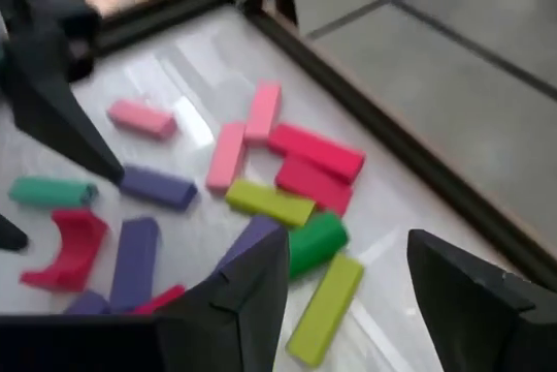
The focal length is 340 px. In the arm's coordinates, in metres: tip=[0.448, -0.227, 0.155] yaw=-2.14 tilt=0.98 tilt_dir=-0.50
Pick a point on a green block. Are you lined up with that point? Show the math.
Green block: at (310, 339)
Going straight down, the gripper lands at: (355, 340)
Gap right in the picture: about -0.029 m
Gap up in the picture: about -0.002 m
Picture right, in the arm's axes = (cos(yaw), sin(yaw)) = (cos(-2.14), sin(-2.14)) = (-0.539, -0.842)
Picture up, in the arm's axes = (-sin(yaw), cos(yaw)) = (0.842, -0.539)
Move = gap right * picture right + gap up * picture up = -0.029 * (-0.539, -0.842) + (-0.002) * (0.842, -0.539) = (0.014, 0.025) m
New position = tip + move = (0.448, -0.227) + (0.014, 0.025) = (0.462, -0.202) m
Distance to move = sqrt(0.014^2 + 0.025^2) = 0.029 m
Lined up (within 0.02 m)? 0.029 >= 0.02, so no
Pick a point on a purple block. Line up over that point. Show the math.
Purple block: at (155, 186)
Going straight down, the gripper lands at: (355, 340)
Gap right in the picture: about -0.173 m
Gap up in the picture: about 0.127 m
Picture right, in the arm's axes = (cos(yaw), sin(yaw)) = (cos(-2.14), sin(-2.14)) = (-0.539, -0.842)
Picture up, in the arm's axes = (-sin(yaw), cos(yaw)) = (0.842, -0.539)
Move = gap right * picture right + gap up * picture up = -0.173 * (-0.539, -0.842) + 0.127 * (0.842, -0.539) = (0.200, 0.077) m
New position = tip + move = (0.448, -0.227) + (0.200, 0.077) = (0.648, -0.150) m
Distance to move = sqrt(0.200^2 + 0.077^2) = 0.214 m
Lined up already (within 0.02 m)? 0.214 >= 0.02, so no
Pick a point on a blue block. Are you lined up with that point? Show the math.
Blue block: at (91, 304)
Going straight down, the gripper lands at: (355, 340)
Gap right in the picture: about -0.197 m
Gap up in the picture: about 0.024 m
Picture right, in the arm's axes = (cos(yaw), sin(yaw)) = (cos(-2.14), sin(-2.14)) = (-0.539, -0.842)
Picture up, in the arm's axes = (-sin(yaw), cos(yaw)) = (0.842, -0.539)
Move = gap right * picture right + gap up * picture up = -0.197 * (-0.539, -0.842) + 0.024 * (0.842, -0.539) = (0.126, 0.153) m
New position = tip + move = (0.448, -0.227) + (0.126, 0.153) = (0.574, -0.074) m
Distance to move = sqrt(0.126^2 + 0.153^2) = 0.198 m
Lined up (within 0.02 m)? 0.198 >= 0.02, so no
